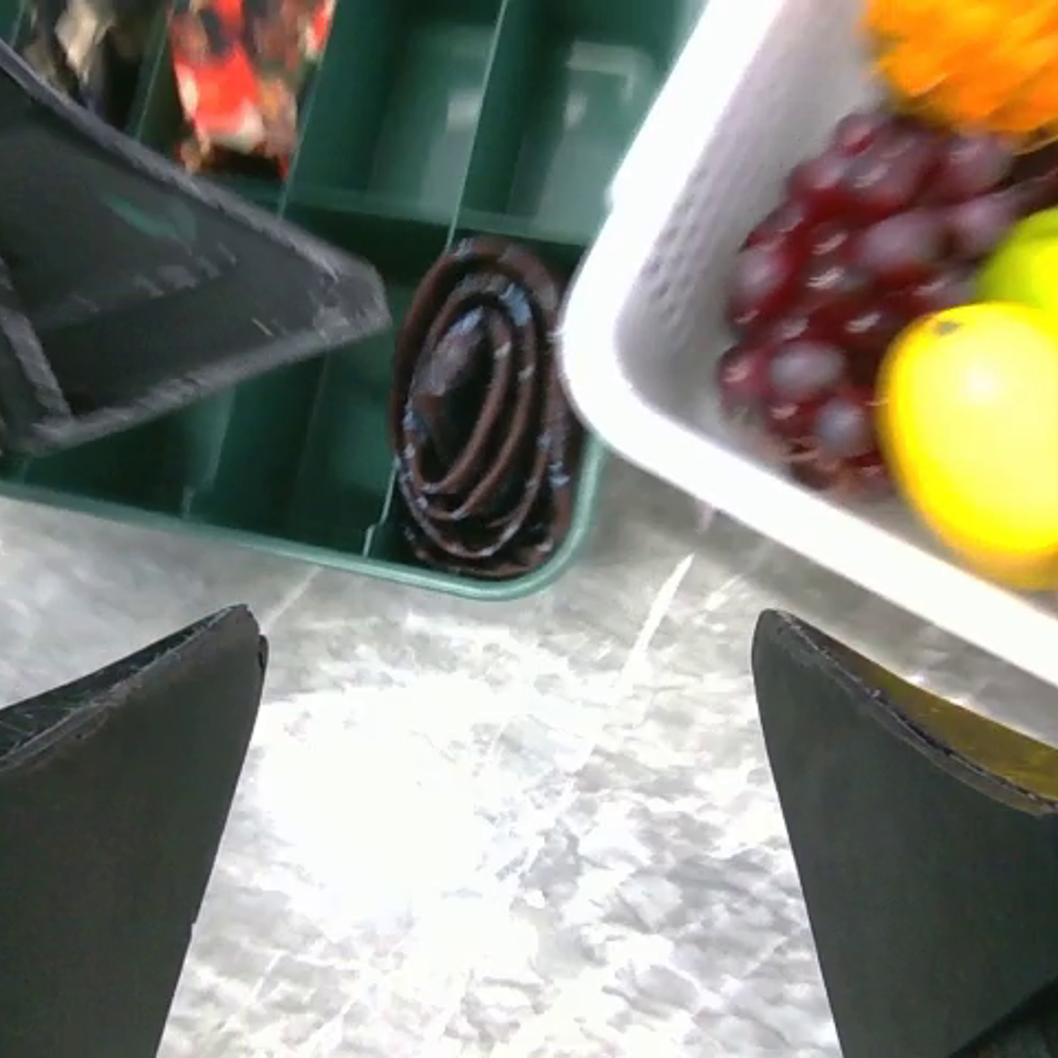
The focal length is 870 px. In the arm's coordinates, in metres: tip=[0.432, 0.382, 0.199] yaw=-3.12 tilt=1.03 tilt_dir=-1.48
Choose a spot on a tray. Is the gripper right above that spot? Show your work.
Tray: pixel (545, 111)
Going straight down, the gripper lands at: (582, 646)
Error right in the picture ≈ -0.012 m
Error up in the picture ≈ 0.212 m
Picture right, in the arm's axes = (cos(yaw), sin(yaw)) = (cos(-3.12), sin(-3.12)) = (-1.000, -0.022)
Picture up, in the arm's axes = (-sin(yaw), cos(yaw)) = (0.022, -1.000)
Move = error right × picture right + error up × picture up = -0.012 × (-1.000, -0.022) + 0.212 × (0.022, -1.000) = (0.017, -0.212) m
Goal = tip + move = (0.432, 0.382) + (0.017, -0.212) = (0.449, 0.170) m
Distance to move = √(0.017² + (-0.212)²) = 0.213 m
Lined up (within 0.02 m)? 0.213 ≥ 0.02, so no
